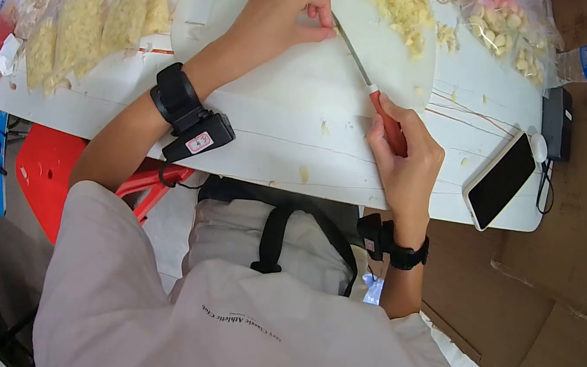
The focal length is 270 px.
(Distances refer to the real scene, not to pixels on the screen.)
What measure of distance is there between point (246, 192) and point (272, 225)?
74 mm

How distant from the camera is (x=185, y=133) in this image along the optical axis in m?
0.234

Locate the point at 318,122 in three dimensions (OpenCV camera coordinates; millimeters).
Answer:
(26, -64, 279)

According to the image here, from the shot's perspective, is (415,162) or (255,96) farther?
(255,96)

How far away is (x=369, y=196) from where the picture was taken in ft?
0.982

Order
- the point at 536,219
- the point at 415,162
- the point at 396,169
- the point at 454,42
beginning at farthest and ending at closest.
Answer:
the point at 536,219, the point at 454,42, the point at 396,169, the point at 415,162

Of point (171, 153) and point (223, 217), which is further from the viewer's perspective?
point (223, 217)

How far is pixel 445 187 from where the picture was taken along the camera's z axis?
30.8cm

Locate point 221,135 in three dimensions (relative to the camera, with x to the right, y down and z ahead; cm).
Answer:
(-6.8, -4.4, 24.2)

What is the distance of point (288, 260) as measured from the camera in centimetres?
35.1

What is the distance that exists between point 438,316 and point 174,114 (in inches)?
32.10

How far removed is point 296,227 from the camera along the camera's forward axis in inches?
15.37

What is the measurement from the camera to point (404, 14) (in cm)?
25.1

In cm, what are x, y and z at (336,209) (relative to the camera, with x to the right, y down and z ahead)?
(7.0, 4.2, 43.1)

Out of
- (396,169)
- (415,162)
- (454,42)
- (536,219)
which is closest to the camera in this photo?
(415,162)

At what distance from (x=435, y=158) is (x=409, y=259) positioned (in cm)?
12.9

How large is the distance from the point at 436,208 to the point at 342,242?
0.157 metres

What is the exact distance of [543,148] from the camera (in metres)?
0.303

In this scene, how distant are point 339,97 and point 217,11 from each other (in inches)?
6.75

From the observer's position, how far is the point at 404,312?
0.330 metres

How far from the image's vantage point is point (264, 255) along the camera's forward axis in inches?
13.68

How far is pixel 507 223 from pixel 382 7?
39.8 cm

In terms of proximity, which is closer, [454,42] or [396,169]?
[396,169]
